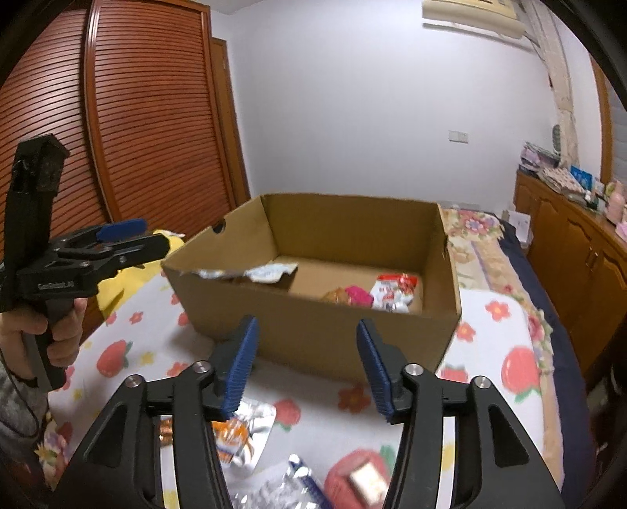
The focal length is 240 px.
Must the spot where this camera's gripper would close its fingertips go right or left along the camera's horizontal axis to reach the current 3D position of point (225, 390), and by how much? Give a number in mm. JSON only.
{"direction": "left", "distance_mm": 27}

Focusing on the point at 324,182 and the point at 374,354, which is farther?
the point at 324,182

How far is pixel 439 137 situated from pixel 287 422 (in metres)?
2.04

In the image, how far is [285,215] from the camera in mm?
420

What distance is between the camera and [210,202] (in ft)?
3.69

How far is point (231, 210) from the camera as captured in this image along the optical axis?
4.227 feet

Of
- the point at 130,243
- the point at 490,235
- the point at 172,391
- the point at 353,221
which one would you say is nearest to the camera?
the point at 172,391

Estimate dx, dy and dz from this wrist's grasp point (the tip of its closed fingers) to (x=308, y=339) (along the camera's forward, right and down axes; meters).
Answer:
(0.073, 0.000, 0.033)

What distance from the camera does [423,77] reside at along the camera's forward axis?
1291 mm

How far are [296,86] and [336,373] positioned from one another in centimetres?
212.9

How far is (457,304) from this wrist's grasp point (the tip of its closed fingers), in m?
0.10

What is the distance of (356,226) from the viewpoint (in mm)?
377

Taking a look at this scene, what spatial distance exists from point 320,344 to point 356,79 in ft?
6.57

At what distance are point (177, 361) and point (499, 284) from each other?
0.94m

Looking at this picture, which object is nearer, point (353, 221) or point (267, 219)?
point (353, 221)

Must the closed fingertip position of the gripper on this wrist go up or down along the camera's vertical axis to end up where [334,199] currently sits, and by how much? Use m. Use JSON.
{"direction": "up", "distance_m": 0.131}

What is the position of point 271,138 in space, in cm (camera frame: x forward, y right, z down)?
(199.2, -32.9, -111.1)

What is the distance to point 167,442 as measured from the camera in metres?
0.16

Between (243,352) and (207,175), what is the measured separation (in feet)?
3.89

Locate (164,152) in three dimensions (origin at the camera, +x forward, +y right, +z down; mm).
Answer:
(802, -595, -443)

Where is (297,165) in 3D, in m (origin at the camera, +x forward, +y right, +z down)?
(2.072, -0.095, -0.849)

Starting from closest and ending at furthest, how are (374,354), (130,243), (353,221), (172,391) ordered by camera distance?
(172,391) → (374,354) → (130,243) → (353,221)

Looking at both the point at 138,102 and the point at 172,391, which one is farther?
the point at 138,102

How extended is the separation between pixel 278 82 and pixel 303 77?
0.24 m

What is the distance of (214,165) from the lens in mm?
1120

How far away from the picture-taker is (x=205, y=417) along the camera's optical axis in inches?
2.18

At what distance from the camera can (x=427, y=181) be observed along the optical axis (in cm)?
176.3
